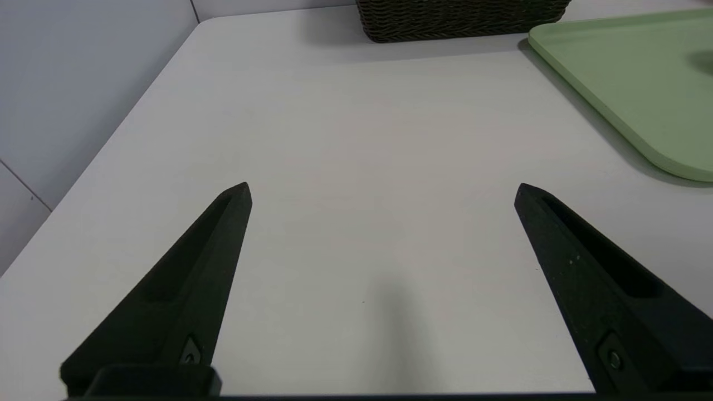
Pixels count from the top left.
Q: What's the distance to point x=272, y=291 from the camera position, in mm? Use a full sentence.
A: The estimated depth of point x=272, y=291 from the camera is 207 mm.
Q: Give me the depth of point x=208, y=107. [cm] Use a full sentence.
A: The camera is separated from point x=208, y=107 by 36.4 cm.
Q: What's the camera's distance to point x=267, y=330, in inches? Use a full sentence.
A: The estimated depth of point x=267, y=330 from the camera is 7.5 in.
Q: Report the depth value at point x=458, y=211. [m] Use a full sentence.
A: The depth of point x=458, y=211 is 0.238 m.
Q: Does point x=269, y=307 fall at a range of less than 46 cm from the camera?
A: yes
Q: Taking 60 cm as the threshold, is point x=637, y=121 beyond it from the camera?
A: no
